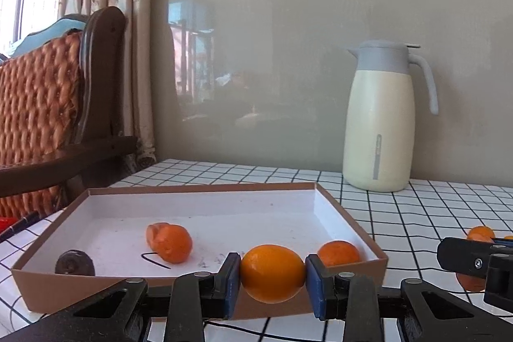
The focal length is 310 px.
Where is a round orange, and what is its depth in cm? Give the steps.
Pixel: (172, 241)
Endpoints: (168, 262), (174, 224)
Span in pixels = √((174 − 168)² + (262 − 224)²) = 38 px
Actual span ≈ 3.9 cm
Distance = focal length × actual span / span in pixels = 310 × 3.9 / 38 = 31.8 cm
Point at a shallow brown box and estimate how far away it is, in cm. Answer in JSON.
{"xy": [105, 223], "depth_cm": 37.8}
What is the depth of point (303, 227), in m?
0.396
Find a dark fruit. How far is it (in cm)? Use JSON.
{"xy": [73, 262], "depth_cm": 24.0}
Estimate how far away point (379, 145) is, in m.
0.505
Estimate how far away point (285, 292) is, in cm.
13.6
